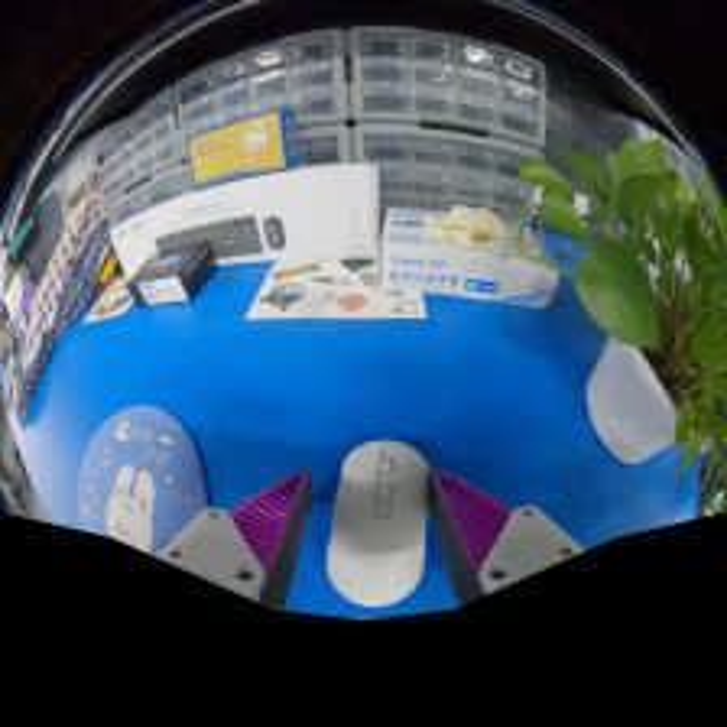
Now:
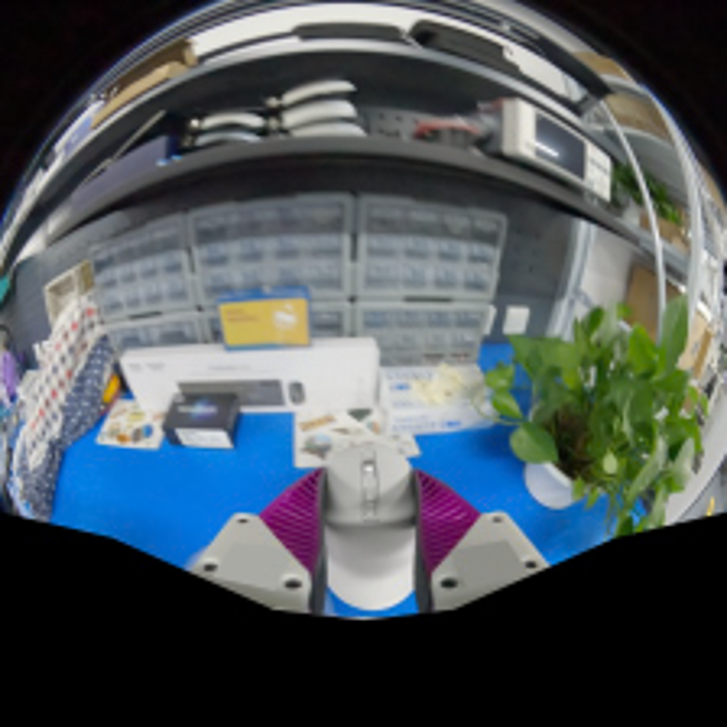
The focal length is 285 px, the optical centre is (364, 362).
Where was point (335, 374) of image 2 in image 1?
[321, 205]
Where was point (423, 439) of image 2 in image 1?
[437, 301]
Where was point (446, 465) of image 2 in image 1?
[465, 342]
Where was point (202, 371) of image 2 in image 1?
[176, 220]
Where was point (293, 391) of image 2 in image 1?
[270, 230]
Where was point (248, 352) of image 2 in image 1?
[217, 185]
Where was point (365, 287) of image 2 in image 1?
[364, 109]
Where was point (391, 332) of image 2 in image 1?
[406, 167]
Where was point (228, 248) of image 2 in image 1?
[211, 96]
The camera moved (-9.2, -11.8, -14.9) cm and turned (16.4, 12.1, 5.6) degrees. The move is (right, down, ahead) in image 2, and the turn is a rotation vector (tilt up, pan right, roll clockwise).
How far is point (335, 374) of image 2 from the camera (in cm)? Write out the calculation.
Same point in image 1: (321, 205)
Lens distortion: too large to triangulate
Depth by eye ≈ 49.5 cm
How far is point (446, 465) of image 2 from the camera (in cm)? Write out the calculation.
Same point in image 1: (465, 342)
Lens distortion: too large to triangulate
Depth by eye ≈ 43.9 cm
